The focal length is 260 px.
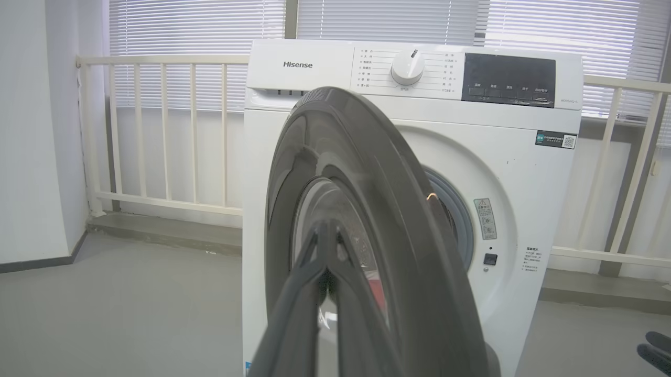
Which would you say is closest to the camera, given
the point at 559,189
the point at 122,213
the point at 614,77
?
the point at 559,189

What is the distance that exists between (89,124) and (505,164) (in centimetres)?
181.3

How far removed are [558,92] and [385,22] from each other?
1007 mm

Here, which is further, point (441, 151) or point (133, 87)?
point (133, 87)

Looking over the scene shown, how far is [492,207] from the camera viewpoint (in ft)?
1.502

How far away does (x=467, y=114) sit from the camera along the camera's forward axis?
425 millimetres

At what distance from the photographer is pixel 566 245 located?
1288mm

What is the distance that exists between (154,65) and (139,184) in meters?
0.656

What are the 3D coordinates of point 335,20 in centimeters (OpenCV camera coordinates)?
(-0.3, -85.1, 118.4)

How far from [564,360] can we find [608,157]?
972mm

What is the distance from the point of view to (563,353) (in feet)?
2.935

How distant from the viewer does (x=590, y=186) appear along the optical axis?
3.980ft

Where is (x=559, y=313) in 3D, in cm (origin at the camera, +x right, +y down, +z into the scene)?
(101.1, 51.2, 112.3)

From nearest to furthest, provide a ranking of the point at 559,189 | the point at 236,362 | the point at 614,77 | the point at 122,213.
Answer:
the point at 559,189 → the point at 236,362 → the point at 614,77 → the point at 122,213

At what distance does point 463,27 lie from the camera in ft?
3.708

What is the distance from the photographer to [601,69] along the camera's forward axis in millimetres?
1095

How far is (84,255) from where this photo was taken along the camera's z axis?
3.700 feet

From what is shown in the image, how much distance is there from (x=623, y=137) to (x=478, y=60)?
1341 millimetres

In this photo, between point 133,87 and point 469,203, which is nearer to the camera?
point 469,203

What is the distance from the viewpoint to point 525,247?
1.459ft

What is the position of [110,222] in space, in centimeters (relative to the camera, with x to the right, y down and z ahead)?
(-126.7, 11.8, 139.4)

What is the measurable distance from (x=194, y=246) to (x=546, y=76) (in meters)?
1.476

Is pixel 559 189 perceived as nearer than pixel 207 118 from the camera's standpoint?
Yes
